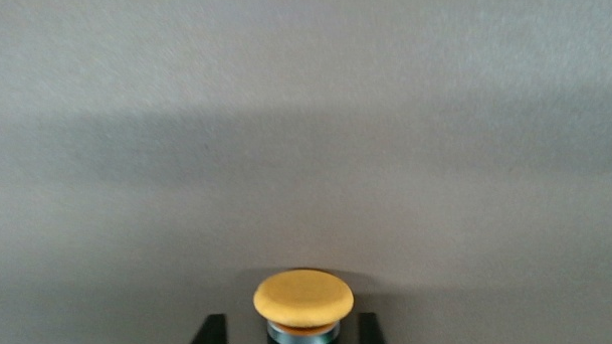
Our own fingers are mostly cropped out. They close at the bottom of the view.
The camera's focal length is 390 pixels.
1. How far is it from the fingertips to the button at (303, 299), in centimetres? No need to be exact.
approx. 3 centimetres
